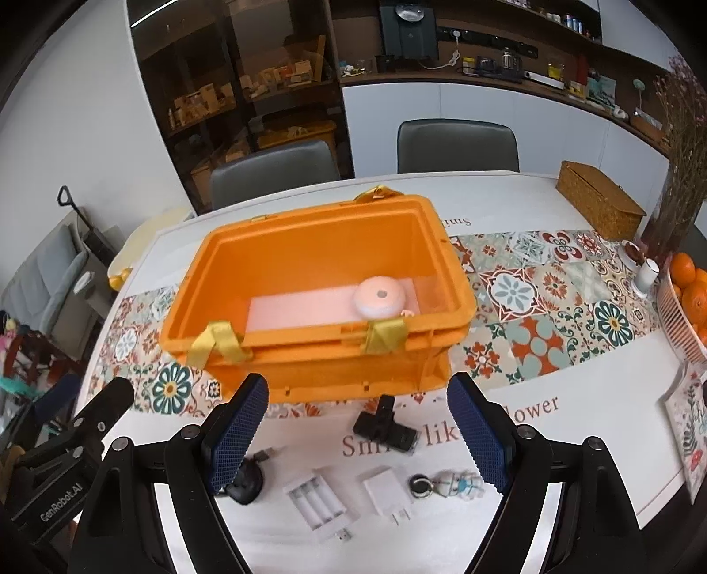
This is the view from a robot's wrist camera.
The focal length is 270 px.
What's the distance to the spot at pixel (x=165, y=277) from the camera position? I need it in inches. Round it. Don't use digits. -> Twenty-one inches
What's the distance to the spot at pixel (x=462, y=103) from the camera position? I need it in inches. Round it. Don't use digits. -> Thirty-three inches
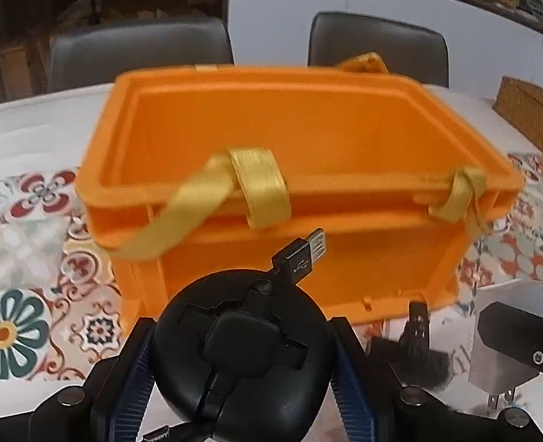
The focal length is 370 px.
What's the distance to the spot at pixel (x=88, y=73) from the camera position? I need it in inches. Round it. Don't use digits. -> Twenty-five inches
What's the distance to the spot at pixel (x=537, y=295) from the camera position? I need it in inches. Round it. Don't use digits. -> Five inches
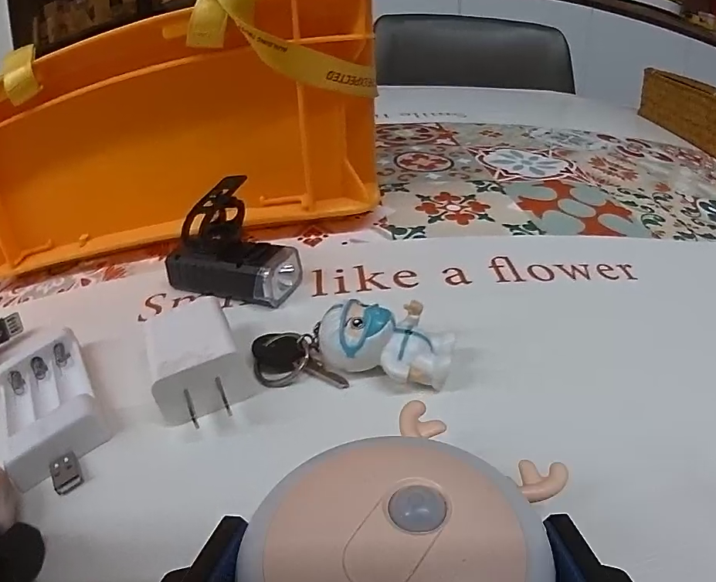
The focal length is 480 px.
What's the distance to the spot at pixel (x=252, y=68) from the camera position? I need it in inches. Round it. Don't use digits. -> Nine inches
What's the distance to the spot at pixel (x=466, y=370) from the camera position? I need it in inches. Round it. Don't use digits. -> Seven inches
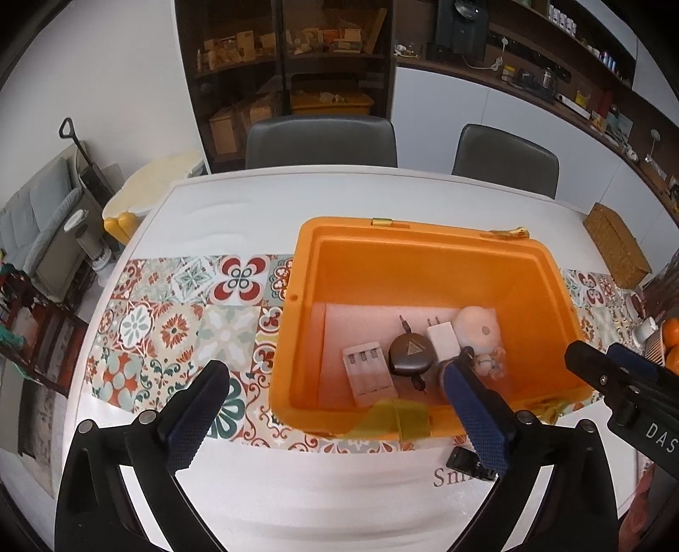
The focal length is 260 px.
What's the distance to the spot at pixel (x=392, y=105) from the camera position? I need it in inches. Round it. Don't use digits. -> Thirty-one inches
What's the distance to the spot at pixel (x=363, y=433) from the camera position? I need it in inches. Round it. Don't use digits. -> Six inches
